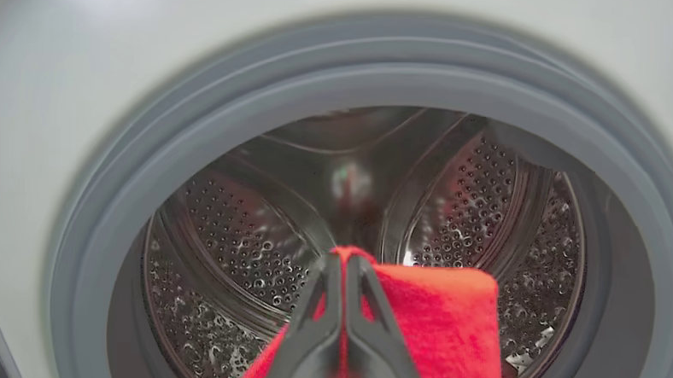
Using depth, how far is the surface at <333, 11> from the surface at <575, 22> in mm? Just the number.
89
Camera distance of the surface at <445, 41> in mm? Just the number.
154
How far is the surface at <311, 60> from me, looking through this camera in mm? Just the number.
153
